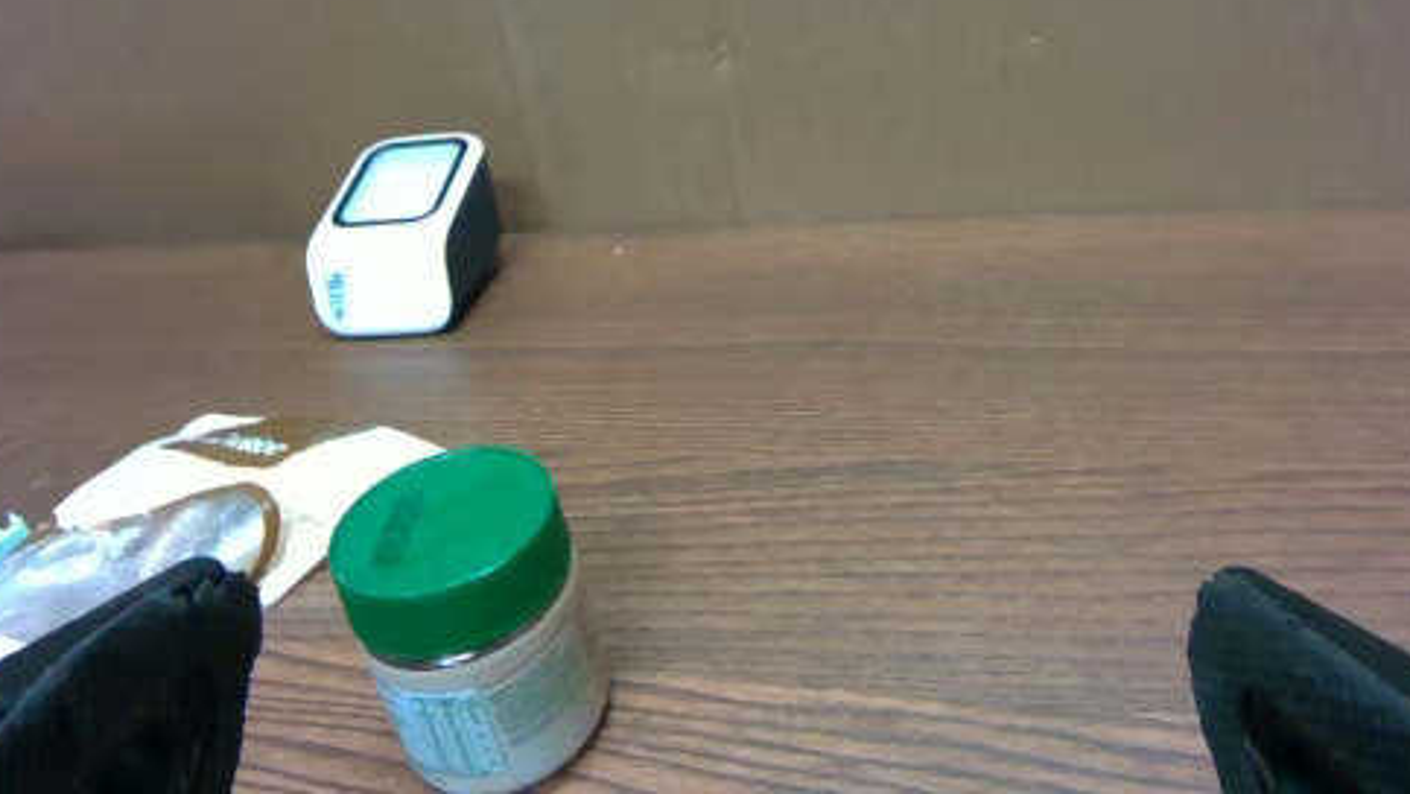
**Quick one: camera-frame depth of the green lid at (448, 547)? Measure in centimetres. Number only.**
26.3

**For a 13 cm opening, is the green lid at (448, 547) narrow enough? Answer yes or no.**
Yes.

